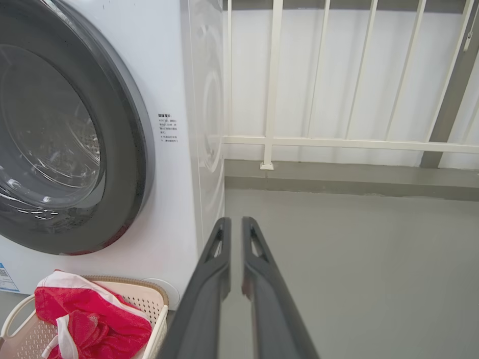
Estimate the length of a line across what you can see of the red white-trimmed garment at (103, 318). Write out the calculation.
Physical size ≈ 23.1 cm
Edges: (40, 318), (147, 318)
Apparent size = 147 - 40 = 107 px
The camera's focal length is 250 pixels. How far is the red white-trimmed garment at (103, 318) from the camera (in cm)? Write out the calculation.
Distance = focal length * physical size / apparent size = 250 * 23.1 / 107 = 54.0 cm
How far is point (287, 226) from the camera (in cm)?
105.2
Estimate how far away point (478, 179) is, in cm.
127.8
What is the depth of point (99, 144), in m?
0.43
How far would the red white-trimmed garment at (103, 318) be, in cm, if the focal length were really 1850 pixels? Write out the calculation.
Distance = focal length * physical size / apparent size = 1850 * 23.1 / 107 = 399.4 cm
